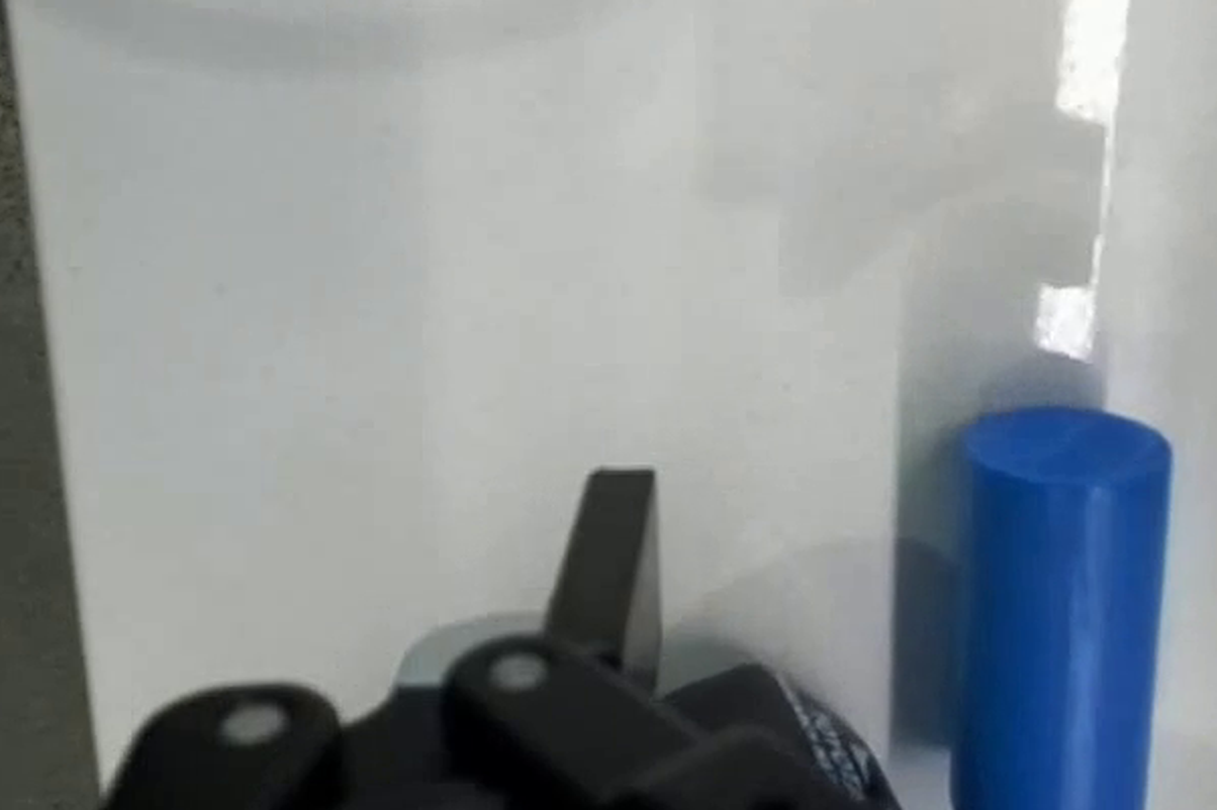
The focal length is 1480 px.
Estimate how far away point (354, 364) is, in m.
0.21
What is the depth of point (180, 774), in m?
0.10
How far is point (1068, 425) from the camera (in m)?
0.23
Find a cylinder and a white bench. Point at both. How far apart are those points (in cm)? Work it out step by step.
Cylinder: at (1058, 641), depth ≈ 22.5 cm
White bench: at (457, 257), depth ≈ 21.3 cm
Gap in the image plane ≈ 10.6 cm
Depth gap = 22.5 - 21.3 = 1.2 cm
Distance = sqrt(gap in the image plane^2 + depth gap^2) = sqrt(10.6^2 + 1.2^2) = 10.7 cm
